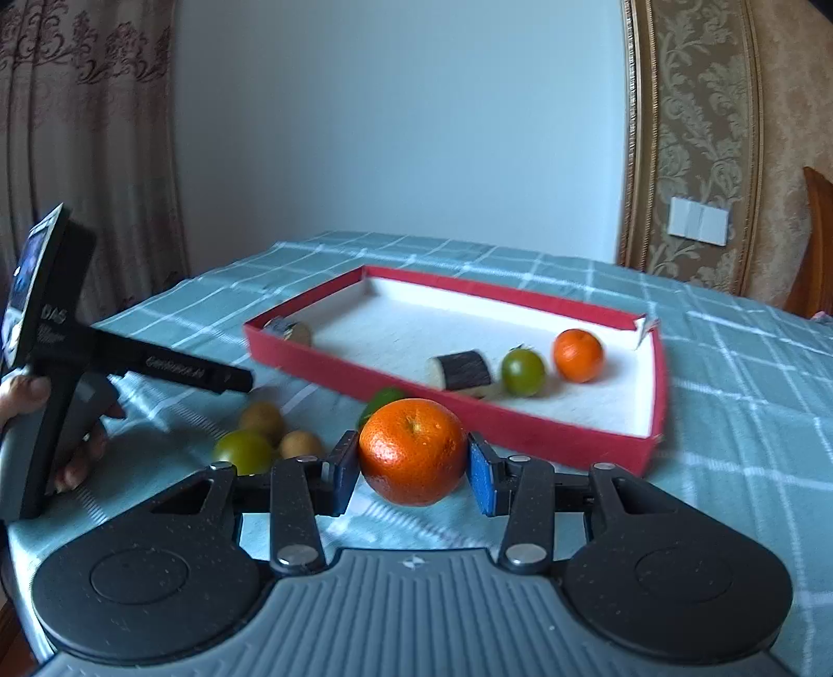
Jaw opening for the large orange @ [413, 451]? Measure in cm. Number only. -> 3.4
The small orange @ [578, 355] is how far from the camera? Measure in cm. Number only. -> 27.7
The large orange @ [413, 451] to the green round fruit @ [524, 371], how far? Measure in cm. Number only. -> 17.0
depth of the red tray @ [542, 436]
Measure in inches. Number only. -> 8.2
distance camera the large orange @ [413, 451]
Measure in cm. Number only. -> 11.5
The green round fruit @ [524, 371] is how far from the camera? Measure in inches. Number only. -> 10.5
